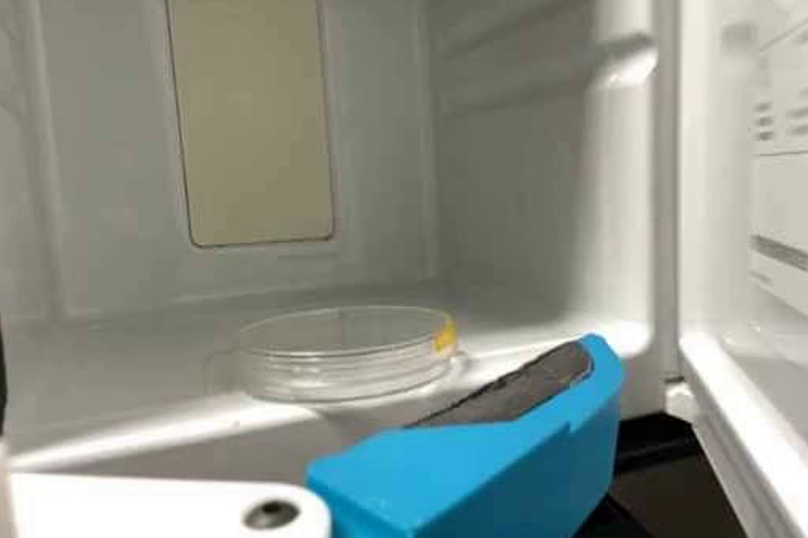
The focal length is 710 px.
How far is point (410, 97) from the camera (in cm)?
53.2
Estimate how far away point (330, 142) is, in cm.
51.8
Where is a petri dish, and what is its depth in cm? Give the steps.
Location: (343, 362)
Edges: (236, 365), (455, 344)
Apparent span = sqrt((455 - 236)^2 + (365 - 344)^2) = 220 px
Real span: about 8.7 cm
Distance = focal length * real span / apparent span = 710 * 8.7 / 220 = 28.1 cm
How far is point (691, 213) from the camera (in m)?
0.320
